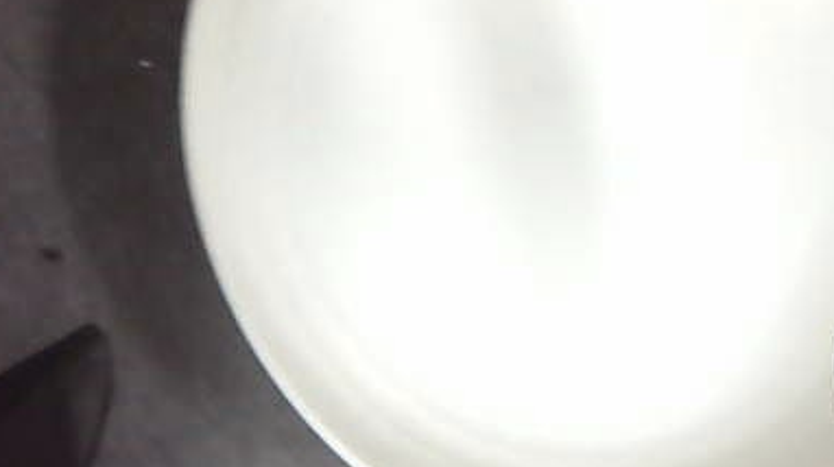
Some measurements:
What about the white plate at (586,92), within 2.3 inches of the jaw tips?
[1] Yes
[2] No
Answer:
2
